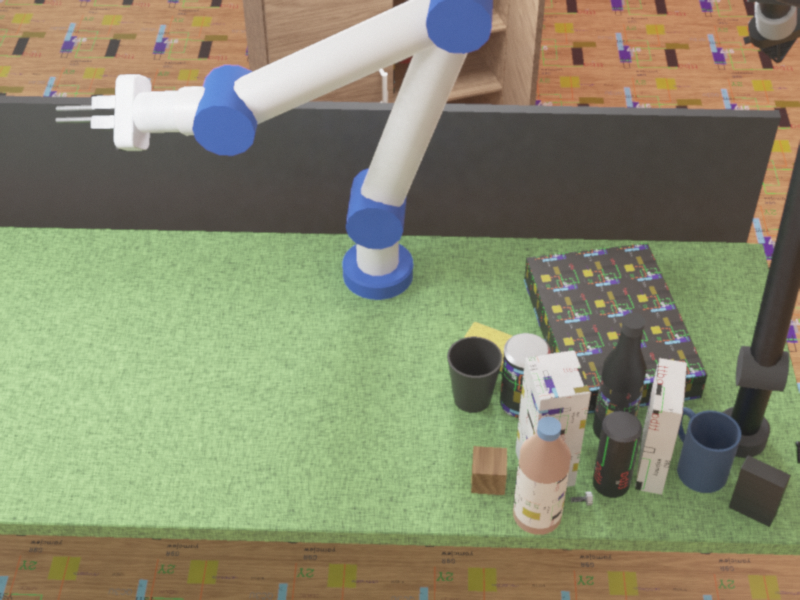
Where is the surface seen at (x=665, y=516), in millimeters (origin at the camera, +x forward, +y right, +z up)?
(1740, 367, -299)

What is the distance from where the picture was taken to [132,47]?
3.857 metres

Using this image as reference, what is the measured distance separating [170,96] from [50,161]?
49.2cm

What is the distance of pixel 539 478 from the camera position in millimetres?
1630

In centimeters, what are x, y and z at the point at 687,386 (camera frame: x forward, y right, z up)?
(186.0, 42.5, -12.8)

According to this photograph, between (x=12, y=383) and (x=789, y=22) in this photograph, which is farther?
(x=12, y=383)

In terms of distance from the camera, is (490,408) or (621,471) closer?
(621,471)

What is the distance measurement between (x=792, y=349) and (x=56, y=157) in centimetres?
176.5

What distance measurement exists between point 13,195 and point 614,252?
3.487ft

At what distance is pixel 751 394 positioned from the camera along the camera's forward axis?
5.687 ft

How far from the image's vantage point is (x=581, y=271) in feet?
6.561

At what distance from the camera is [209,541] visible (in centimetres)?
261.3

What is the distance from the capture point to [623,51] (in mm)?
3842

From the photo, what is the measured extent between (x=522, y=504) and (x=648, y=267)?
0.510 metres

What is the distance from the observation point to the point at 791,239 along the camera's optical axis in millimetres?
1586

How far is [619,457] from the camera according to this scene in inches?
66.55

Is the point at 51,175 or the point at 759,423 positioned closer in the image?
the point at 759,423
